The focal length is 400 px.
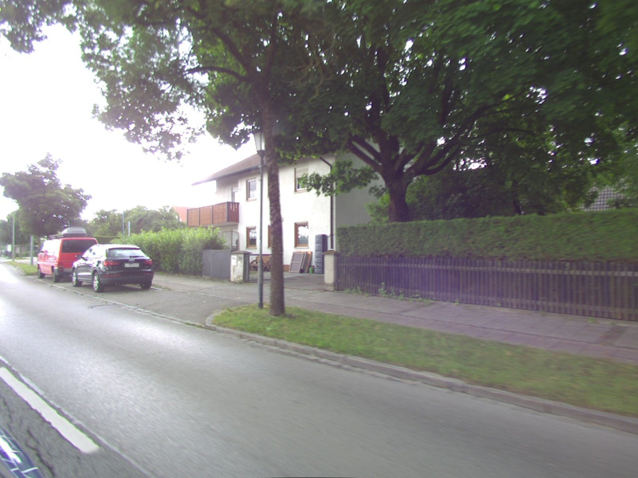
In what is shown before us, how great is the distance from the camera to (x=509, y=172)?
11.8 metres

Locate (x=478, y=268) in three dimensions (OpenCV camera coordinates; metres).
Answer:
(3.65, 0.66, 9.16)

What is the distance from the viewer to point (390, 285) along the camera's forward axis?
426 inches

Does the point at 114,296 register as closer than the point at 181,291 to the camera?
Yes

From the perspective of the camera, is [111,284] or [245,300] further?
[111,284]

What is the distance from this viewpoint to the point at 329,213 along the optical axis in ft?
60.7

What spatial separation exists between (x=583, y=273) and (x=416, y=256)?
3640 mm

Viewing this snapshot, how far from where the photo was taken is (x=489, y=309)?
887cm

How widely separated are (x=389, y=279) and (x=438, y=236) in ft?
6.84

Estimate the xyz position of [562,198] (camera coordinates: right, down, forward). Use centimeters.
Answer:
(819, -132, 1350)

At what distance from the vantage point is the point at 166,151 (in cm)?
921

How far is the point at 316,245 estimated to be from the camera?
754 inches

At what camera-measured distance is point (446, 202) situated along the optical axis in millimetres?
13461

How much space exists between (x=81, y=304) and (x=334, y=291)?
710 cm

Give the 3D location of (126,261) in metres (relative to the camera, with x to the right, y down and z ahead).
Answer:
(-6.43, 0.75, 13.16)

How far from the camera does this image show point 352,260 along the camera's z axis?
38.9 ft

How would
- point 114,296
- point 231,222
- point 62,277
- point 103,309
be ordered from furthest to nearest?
1. point 231,222
2. point 62,277
3. point 114,296
4. point 103,309

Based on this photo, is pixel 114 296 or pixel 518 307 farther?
pixel 114 296

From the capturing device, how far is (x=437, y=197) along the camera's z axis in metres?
14.1

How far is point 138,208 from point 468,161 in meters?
33.5

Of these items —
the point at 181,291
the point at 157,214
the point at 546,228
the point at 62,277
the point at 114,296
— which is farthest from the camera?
the point at 157,214

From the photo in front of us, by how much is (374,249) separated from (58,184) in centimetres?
2066

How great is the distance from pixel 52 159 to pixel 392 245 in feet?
72.9
